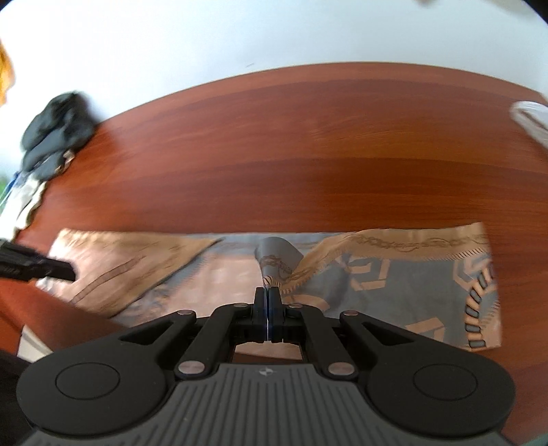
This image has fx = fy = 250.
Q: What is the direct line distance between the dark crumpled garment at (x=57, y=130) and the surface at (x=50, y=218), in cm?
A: 33 centimetres
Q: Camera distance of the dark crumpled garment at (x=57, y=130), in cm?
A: 58 centimetres
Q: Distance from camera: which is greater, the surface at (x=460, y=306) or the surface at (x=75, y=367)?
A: the surface at (x=460, y=306)
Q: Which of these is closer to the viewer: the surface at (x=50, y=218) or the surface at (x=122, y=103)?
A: the surface at (x=50, y=218)
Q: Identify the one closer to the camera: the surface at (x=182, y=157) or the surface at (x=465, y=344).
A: the surface at (x=465, y=344)
